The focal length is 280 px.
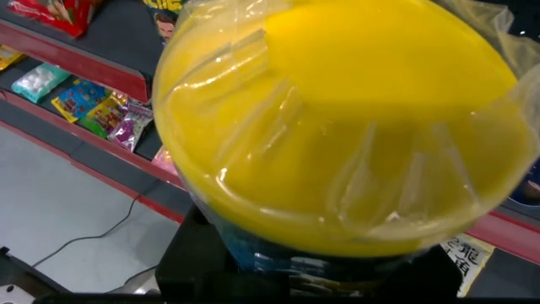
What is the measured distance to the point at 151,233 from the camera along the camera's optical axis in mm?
1220

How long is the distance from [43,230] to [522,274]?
171.0 cm

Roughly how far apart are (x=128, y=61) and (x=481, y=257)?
811 millimetres

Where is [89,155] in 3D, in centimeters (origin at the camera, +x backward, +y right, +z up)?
(-127.2, -81.9, -0.9)

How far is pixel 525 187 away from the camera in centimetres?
26.7

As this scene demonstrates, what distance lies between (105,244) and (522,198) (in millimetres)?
1391

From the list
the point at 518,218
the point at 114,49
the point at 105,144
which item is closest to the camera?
the point at 518,218

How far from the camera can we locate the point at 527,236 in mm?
279

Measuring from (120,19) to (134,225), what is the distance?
39.60 inches

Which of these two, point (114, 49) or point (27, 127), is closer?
point (114, 49)

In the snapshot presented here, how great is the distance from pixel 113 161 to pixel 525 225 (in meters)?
1.362

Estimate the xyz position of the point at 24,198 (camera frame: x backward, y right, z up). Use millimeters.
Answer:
(-1321, -1156, -212)

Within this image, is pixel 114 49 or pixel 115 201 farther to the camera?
pixel 115 201

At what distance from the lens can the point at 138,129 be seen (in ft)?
2.734

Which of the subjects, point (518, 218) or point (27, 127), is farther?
point (27, 127)

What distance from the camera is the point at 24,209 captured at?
1.301 meters

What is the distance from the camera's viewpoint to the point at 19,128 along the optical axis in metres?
1.359

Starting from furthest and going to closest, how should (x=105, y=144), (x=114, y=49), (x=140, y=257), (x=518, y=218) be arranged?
(x=140, y=257) → (x=105, y=144) → (x=114, y=49) → (x=518, y=218)

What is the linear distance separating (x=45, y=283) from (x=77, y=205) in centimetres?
112.3

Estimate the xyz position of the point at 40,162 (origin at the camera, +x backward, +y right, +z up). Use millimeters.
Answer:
(-1392, -1145, -43)

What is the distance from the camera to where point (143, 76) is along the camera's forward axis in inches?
15.49

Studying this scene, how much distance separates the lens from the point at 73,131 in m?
0.906

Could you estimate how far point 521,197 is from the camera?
10.77 inches
